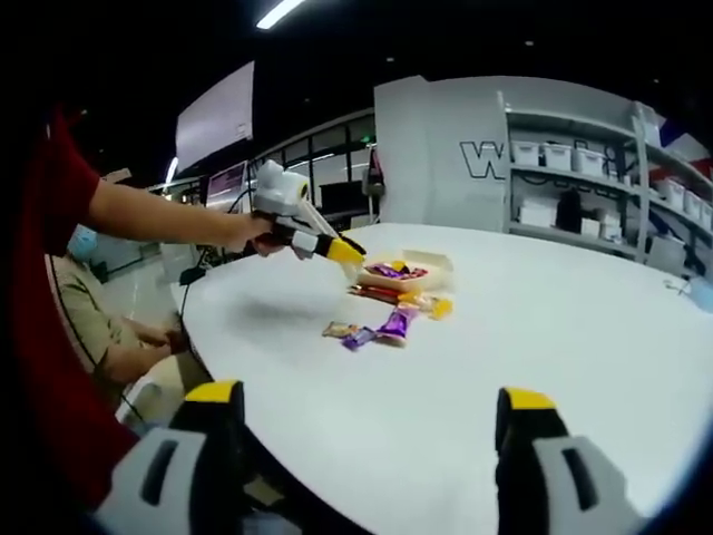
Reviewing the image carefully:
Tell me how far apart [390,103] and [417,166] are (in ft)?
3.087

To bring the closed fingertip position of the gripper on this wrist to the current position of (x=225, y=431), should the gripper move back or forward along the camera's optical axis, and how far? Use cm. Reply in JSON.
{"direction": "back", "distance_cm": 6.9}

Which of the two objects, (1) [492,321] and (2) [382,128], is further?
(2) [382,128]

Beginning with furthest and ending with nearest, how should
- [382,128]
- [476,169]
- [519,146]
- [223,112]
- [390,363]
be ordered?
[382,128] > [476,169] > [519,146] > [223,112] > [390,363]

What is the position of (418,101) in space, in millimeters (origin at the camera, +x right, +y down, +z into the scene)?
(606, -2109, 2117)

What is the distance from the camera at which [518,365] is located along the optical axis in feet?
0.675

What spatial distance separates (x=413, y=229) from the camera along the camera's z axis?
112.4cm

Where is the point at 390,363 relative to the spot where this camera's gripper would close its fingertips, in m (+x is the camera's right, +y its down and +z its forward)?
(0.014, 0.034, 0.109)

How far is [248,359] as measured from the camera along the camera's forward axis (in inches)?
9.66

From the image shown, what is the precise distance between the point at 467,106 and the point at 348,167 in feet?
7.085

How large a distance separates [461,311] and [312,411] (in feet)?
0.836

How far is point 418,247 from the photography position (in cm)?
73.1

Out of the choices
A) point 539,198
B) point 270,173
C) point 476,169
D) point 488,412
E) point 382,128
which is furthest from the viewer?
point 382,128

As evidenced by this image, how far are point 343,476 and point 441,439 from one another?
79 millimetres

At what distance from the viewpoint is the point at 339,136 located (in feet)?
11.222

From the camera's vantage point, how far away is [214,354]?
0.814 ft

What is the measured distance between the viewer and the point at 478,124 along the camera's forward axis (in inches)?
78.49

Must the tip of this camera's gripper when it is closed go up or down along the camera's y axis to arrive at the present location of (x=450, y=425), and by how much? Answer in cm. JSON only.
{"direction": "down", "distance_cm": 6.2}

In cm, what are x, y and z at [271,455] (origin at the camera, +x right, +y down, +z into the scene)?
(-7.4, 13.5, 13.1)

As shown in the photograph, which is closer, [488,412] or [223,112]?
[488,412]

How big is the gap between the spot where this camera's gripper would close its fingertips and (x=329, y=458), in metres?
0.085

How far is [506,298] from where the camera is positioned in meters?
0.360

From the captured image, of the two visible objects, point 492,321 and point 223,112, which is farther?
point 223,112

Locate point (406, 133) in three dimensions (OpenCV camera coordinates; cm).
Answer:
(46.1, -173.7, 233.3)

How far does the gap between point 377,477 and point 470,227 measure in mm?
2731

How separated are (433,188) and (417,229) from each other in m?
1.654

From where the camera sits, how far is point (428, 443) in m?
0.142
